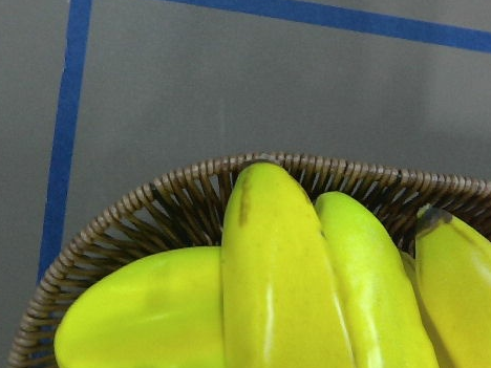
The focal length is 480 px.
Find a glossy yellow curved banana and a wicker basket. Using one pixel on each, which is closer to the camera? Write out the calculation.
Glossy yellow curved banana: at (291, 367), depth: about 14.3 cm
Wicker basket: at (174, 212), depth: about 21.4 cm
Depths: 14.3 < 21.4
Closer to the camera: glossy yellow curved banana
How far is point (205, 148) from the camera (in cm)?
24.2
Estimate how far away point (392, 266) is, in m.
0.167
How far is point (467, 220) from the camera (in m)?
0.226
